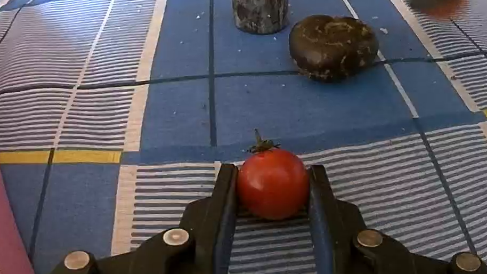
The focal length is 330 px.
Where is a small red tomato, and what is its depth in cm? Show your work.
Location: (274, 176)
Edge pixels: (252, 213), (290, 152)
Apparent size = sqrt((290 - 252)**2 + (213 - 152)**2) = 72 px
Actual size ~ 2.4 cm
Distance = focal length * actual size / apparent size = 330 * 2.4 / 72 = 11.0 cm
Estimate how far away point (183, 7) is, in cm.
21.7
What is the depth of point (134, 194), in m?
0.117
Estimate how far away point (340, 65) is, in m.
0.153
